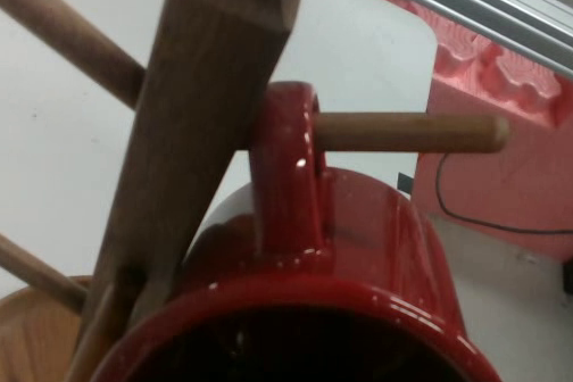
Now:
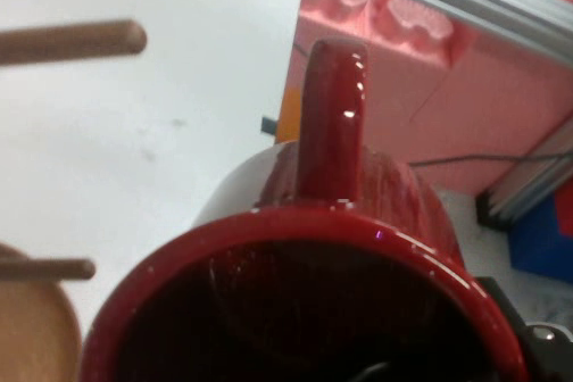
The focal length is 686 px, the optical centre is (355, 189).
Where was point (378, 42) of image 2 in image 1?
[483, 98]
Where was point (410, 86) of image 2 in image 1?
[510, 144]
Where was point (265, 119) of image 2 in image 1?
[401, 176]
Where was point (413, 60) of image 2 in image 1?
[518, 119]
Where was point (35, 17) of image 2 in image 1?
hidden
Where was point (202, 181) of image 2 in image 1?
hidden
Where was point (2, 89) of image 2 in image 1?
hidden
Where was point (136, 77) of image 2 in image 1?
hidden
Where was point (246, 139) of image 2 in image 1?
hidden
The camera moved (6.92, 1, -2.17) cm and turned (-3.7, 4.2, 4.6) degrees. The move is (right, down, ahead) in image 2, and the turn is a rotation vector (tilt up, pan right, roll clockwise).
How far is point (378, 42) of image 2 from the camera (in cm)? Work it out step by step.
Match in image 1: (483, 98)
Lens distortion: small
Without the rotation = (483, 98) rotated by (3.7, -4.2, -4.6) degrees = (423, 46)
Shift in x = 423 - 378 = 45 px
Pixels from centre = 423 - 355 = 68 px
Depth = (focal length * move right - pixels from centre * move ahead) / shift = (686 * 6.92 - 68 * (-2.17)) / 45 = (4747.12 - (-147.56)) / 45 = 4894.68 / 45 = 108.8 cm
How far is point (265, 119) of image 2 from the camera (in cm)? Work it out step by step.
Match in image 1: (401, 176)
Lens distortion: small
Without the rotation = (401, 176) rotated by (3.7, -4.2, -4.6) degrees = (348, 130)
Shift in x = 348 - 265 = 83 px
Pixels from centre = 348 - 355 = -7 px
Depth = (focal length * move right - pixels from centre * move ahead) / shift = (686 * 6.92 - (-7) * (-2.17)) / 83 = (4747.12 - 15.19) / 83 = 4731.93 / 83 = 57.0 cm
